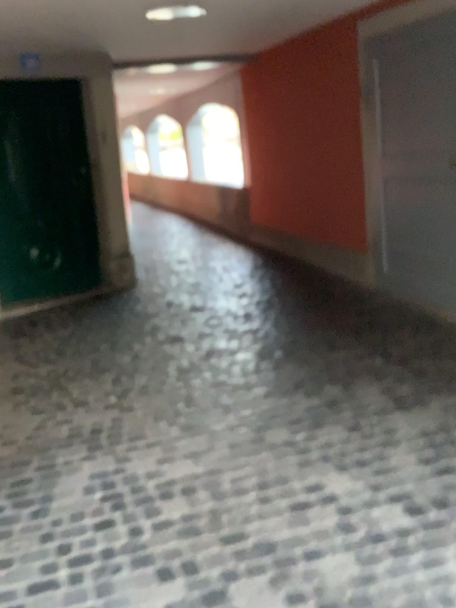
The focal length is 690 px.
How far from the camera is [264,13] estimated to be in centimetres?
449

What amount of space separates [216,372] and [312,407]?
2.49 feet

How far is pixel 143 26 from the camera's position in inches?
178

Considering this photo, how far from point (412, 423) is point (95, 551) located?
1.56 metres

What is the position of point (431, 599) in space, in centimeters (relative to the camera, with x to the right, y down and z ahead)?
(60, 86, 206)

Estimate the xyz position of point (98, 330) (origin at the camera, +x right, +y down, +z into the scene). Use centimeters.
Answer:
(-92, 19, 488)

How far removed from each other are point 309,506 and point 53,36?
11.5 feet

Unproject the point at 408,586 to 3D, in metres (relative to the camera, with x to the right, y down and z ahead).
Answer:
(0.55, 0.85, 2.12)

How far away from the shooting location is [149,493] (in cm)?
271

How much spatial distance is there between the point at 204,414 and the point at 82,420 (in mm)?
603

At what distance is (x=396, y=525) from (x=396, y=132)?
3066 millimetres

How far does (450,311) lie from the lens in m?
4.48

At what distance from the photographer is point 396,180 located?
4818 mm

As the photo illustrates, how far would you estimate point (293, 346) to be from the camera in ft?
14.4

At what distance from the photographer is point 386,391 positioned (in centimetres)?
357

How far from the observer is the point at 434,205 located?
447 cm

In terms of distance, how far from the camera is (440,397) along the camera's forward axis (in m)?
3.44
